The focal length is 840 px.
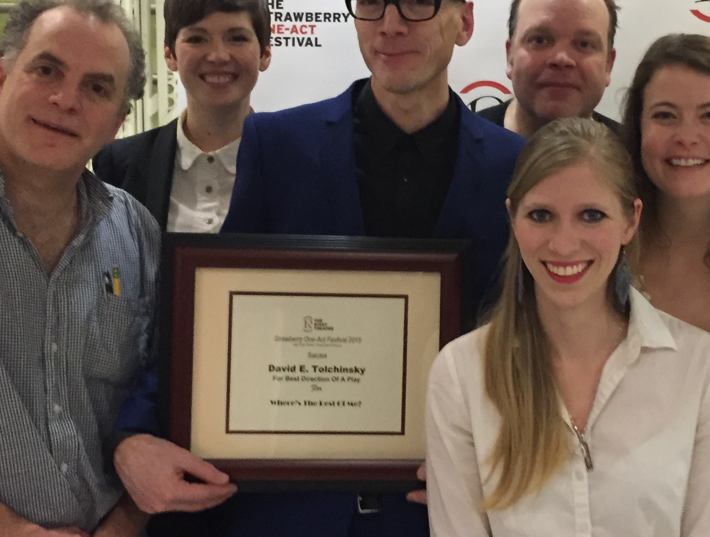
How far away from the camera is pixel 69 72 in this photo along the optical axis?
144 centimetres

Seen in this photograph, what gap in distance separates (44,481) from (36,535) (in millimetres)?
87

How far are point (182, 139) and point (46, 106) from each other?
0.88 metres

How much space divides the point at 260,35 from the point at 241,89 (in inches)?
6.2

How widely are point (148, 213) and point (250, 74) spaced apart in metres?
0.72

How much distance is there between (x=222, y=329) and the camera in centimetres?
143

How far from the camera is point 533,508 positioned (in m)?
1.29

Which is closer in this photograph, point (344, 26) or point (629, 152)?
point (629, 152)

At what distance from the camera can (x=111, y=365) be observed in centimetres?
149

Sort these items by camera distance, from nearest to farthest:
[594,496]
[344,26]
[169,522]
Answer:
[594,496] < [169,522] < [344,26]

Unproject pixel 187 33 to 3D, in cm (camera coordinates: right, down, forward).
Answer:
(-43, -61, 223)

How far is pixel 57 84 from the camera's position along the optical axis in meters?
1.44

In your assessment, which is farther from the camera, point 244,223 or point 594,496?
point 244,223

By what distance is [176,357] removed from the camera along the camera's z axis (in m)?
1.42

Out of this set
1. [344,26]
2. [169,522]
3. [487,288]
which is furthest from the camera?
[344,26]

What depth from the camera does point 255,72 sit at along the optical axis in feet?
7.48

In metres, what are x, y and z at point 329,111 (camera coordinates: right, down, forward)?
(-0.05, -0.30, 1.62)

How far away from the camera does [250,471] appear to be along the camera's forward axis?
1.41 metres

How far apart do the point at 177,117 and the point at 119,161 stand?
1.06ft

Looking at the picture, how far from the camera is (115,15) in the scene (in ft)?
4.99

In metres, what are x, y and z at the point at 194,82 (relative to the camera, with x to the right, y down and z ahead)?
(-0.42, -0.48, 2.23)

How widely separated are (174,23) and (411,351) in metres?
1.27

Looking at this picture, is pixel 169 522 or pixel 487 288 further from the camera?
pixel 169 522
